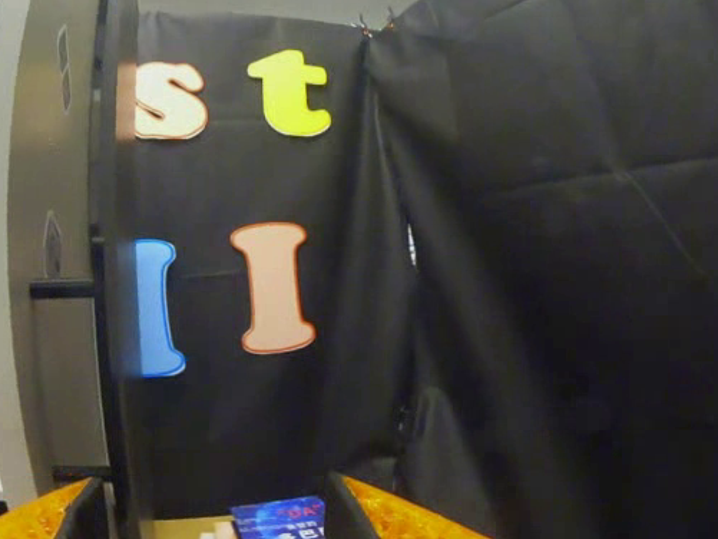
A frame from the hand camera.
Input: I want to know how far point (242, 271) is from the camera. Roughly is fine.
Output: Around 35 cm
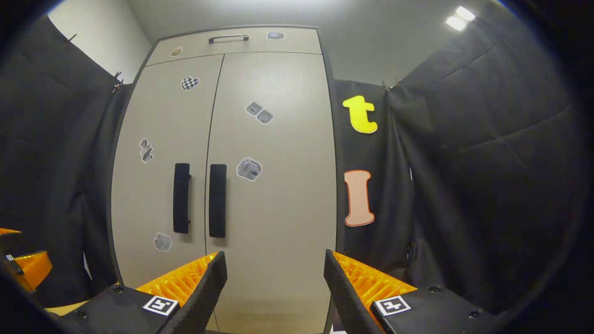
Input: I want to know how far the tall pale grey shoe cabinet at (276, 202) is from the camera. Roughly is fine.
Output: Around 35 cm
